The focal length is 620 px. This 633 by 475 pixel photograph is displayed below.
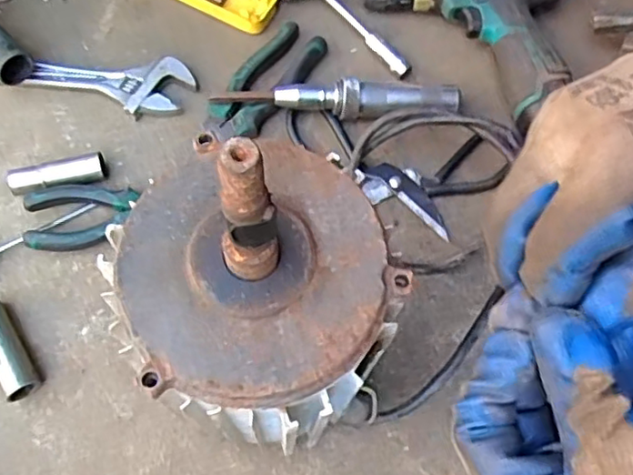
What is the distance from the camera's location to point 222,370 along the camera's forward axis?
270 mm

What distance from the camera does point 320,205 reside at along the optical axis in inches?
12.13

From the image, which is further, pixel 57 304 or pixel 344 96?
pixel 344 96

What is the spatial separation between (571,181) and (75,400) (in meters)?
0.384

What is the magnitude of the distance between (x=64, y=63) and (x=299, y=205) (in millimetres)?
369

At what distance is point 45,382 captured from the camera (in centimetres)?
45.6

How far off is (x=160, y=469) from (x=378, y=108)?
351mm

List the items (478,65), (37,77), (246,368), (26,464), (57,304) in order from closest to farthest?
(246,368) → (26,464) → (57,304) → (37,77) → (478,65)

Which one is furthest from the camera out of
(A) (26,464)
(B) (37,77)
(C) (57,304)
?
(B) (37,77)

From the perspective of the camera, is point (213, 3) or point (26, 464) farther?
point (213, 3)

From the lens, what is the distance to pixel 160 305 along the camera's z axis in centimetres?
28.0

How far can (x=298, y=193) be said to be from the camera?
0.310 meters

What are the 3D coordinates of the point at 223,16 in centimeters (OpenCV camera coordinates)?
(-9.2, -21.8, 61.1)

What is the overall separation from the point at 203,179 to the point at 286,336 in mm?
91

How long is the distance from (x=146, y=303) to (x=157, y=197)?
2.14 inches

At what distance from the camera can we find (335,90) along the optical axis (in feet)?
1.837

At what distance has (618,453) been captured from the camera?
206 millimetres

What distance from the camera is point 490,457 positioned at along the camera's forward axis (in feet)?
0.796

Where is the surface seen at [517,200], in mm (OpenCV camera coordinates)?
(76, -14, 238)

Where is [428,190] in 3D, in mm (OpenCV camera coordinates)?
(99, -41, 554)

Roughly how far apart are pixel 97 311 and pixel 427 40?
40.3 centimetres

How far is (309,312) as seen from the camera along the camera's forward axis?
0.930 ft

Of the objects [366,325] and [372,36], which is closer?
[366,325]
